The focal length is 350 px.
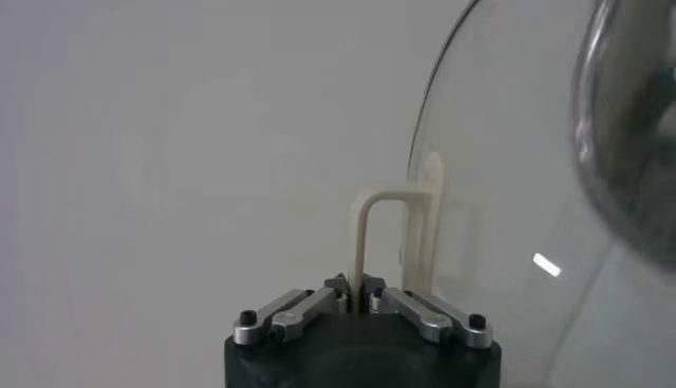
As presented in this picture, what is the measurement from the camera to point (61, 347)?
0.460m

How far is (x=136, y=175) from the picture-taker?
428 millimetres

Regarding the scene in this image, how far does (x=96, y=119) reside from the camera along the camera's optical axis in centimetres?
43.1

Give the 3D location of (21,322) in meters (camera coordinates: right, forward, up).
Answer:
(-0.428, 0.464, -0.170)

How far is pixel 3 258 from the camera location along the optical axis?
0.461 meters

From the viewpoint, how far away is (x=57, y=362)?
46.2 centimetres

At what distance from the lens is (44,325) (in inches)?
18.14

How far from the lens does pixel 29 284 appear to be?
459 millimetres

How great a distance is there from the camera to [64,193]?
1.457 feet

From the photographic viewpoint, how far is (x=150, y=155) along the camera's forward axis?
42.3 cm
